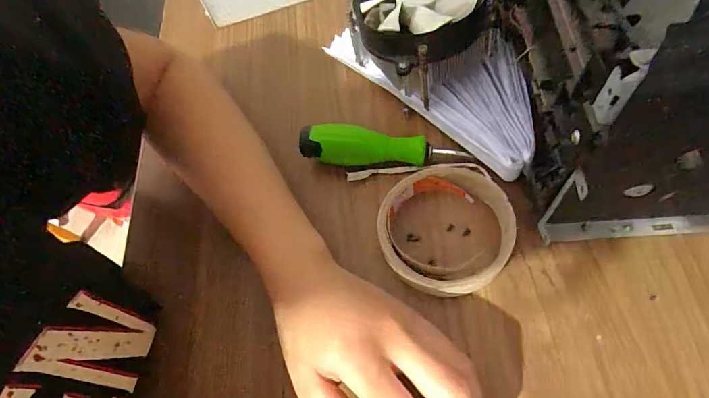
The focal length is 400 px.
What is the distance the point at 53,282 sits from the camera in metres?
0.256

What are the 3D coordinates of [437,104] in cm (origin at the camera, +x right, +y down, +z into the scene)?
(6.3, -7.2, 30.5)

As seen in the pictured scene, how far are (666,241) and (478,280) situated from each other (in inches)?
4.86

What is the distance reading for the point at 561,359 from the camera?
0.780 feet

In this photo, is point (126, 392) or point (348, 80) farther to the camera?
point (348, 80)

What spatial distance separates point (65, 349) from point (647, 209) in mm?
328

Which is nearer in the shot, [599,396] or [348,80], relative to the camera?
[599,396]

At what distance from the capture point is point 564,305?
251 millimetres

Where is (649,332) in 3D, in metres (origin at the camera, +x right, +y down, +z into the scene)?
(0.176, 0.080, 0.238)

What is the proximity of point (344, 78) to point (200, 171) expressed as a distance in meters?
0.149

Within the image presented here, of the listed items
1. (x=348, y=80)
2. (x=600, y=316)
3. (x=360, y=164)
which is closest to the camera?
(x=600, y=316)

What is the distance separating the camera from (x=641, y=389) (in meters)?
0.227

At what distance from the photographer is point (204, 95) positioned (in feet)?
1.038

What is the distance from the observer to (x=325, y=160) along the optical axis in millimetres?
307

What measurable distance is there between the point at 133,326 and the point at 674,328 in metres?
0.320

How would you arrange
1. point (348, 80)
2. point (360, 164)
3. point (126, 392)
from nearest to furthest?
point (126, 392) < point (360, 164) < point (348, 80)

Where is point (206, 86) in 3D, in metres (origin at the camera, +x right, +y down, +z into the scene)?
(-0.118, -0.090, 0.320)

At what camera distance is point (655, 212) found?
0.251 metres

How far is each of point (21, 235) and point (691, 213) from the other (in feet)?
1.352

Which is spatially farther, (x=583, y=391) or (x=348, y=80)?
(x=348, y=80)

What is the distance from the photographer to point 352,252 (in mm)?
274

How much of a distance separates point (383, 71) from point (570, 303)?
0.708 ft

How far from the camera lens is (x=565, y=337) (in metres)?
0.243
